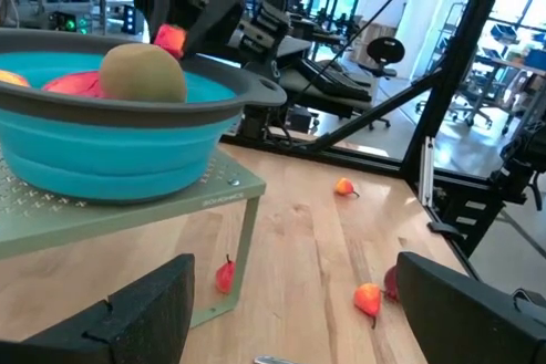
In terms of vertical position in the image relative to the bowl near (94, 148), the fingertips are further down.
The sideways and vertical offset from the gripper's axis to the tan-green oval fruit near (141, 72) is 3.3 inches left and 2.2 inches up.
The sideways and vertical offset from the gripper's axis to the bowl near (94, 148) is 3.9 inches left and 0.7 inches up.
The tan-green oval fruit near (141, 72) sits 8.5 inches from the camera.
